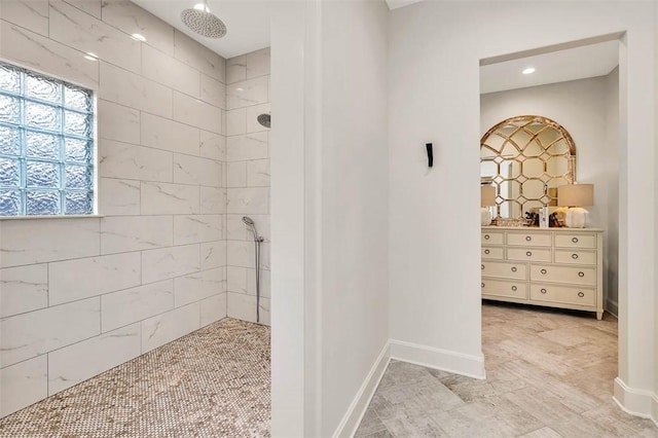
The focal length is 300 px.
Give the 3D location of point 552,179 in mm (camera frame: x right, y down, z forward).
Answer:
(2713, -480, 3682)

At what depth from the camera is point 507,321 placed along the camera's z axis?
10.2ft

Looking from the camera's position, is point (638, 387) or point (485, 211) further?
point (485, 211)

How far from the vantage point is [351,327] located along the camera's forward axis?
1.59m

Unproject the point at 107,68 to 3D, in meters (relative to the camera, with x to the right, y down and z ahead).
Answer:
(-1.61, -1.09, 2.20)

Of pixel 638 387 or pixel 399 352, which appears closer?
pixel 638 387

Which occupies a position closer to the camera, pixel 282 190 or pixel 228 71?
pixel 282 190

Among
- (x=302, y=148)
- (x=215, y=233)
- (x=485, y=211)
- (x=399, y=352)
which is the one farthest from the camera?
(x=485, y=211)

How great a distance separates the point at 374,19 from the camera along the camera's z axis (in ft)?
6.63

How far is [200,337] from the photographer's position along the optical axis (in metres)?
2.76

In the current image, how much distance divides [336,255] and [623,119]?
6.07 ft

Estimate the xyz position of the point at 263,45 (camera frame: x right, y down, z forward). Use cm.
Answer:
(-64, -170, 297)

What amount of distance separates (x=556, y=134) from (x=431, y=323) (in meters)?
3.04

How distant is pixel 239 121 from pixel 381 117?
5.48ft

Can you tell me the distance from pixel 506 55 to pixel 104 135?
2845 mm

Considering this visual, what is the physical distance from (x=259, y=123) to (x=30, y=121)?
1.63 metres

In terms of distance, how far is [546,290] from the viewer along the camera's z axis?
333 centimetres

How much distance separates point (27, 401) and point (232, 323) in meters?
1.54

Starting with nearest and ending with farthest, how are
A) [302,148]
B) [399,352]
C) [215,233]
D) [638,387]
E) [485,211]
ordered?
[302,148] < [638,387] < [399,352] < [215,233] < [485,211]

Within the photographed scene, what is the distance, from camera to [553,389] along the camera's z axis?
6.26 ft

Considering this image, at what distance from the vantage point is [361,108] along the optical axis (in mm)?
1759

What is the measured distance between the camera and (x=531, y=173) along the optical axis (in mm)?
3785

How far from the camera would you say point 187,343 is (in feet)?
8.65
